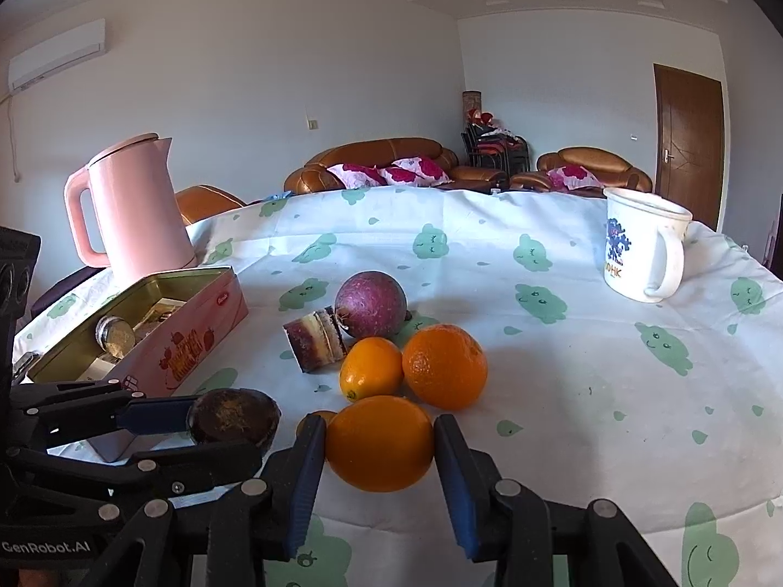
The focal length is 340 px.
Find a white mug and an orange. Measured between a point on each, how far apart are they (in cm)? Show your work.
White mug: pixel (645, 225), depth ≈ 21.3 cm
Orange: pixel (380, 439), depth ≈ 10.7 cm
Gap in the image plane ≈ 26.9 cm
Depth gap = 21.3 − 10.7 = 10.6 cm
Straight-line distance = √(gap in the image plane² + depth gap²) = √(26.9² + 10.6²) = 28.9 cm
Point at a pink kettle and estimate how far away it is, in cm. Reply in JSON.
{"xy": [141, 225], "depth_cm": 36.6}
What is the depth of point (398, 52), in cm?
273.9
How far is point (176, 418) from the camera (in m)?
0.145
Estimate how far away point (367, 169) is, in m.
2.442
